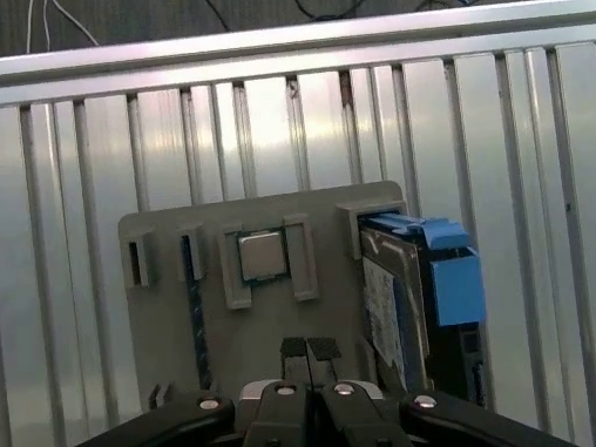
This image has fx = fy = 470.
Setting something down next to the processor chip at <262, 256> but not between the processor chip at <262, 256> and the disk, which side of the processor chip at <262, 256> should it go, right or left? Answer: left
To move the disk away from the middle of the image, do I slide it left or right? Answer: right
